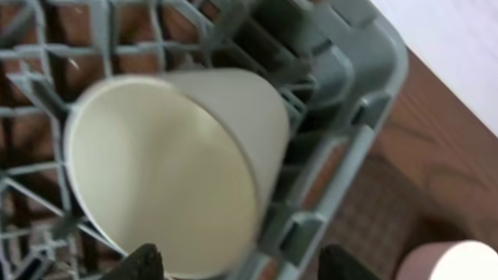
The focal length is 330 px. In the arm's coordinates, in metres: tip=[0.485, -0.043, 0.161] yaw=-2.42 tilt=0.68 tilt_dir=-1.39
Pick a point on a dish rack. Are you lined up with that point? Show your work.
Dish rack: pixel (24, 31)
Spot straight below the gripper: (151, 215)
Gap right in the picture ≈ -0.089 m
Gap up in the picture ≈ 0.122 m
Picture right, in the arm's axes = (cos(yaw), sin(yaw)) = (cos(-2.42), sin(-2.42)) = (-0.751, -0.661)
Picture up, in the arm's axes = (-sin(yaw), cos(yaw)) = (0.661, -0.751)
Move = gap right × picture right + gap up × picture up = -0.089 × (-0.751, -0.661) + 0.122 × (0.661, -0.751) = (0.147, -0.033) m
Goal = tip + move = (0.485, -0.043) + (0.147, -0.033) = (0.632, -0.076) m
Length of the move = √(0.147² + (-0.033)²) = 0.151 m
Lined up (within 0.02 m)? 0.151 ≥ 0.02, so no
